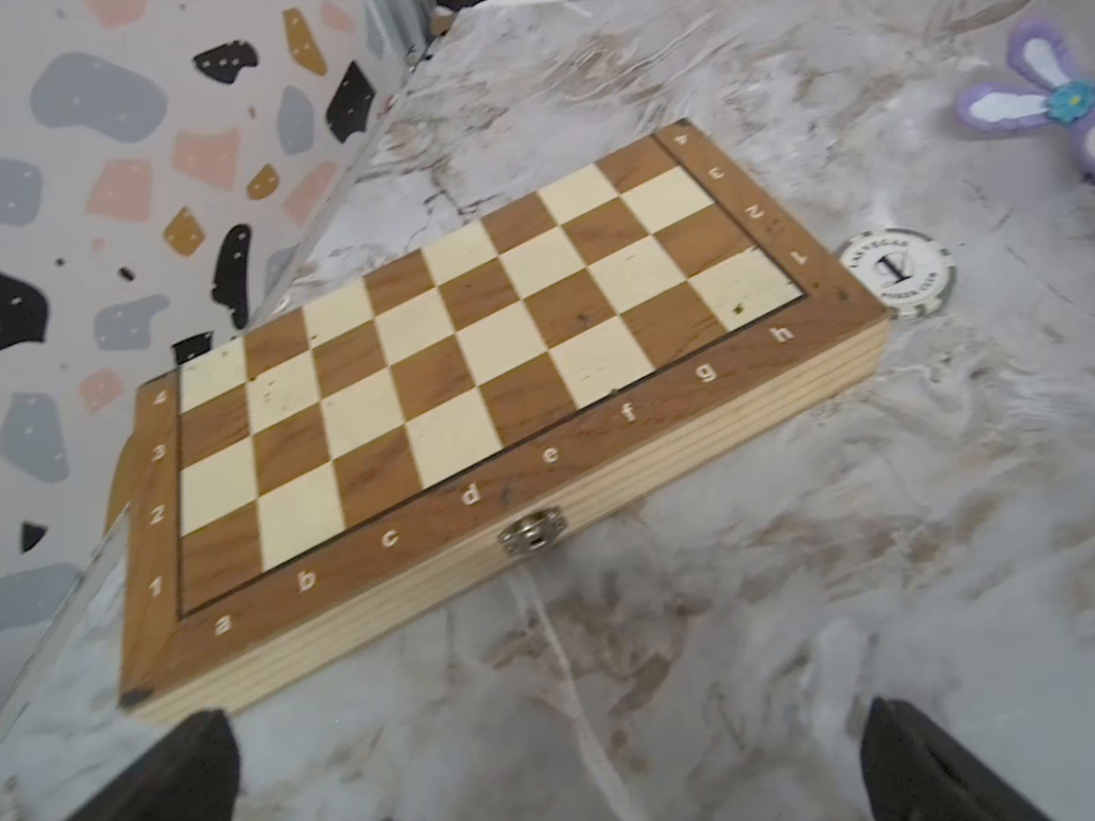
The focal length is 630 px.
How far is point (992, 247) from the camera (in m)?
0.231
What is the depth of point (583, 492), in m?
0.190
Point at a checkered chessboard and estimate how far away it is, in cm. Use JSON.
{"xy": [430, 364], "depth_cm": 21.8}
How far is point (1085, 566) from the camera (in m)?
0.167
